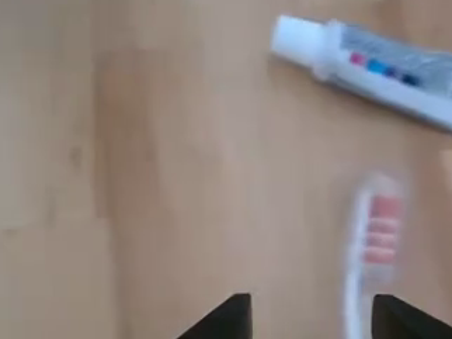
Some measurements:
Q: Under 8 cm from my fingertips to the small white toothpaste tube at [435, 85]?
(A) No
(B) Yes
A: (A)
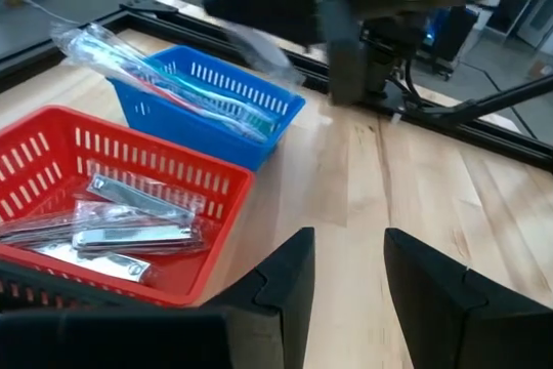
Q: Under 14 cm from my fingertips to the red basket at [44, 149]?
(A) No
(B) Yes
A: (A)
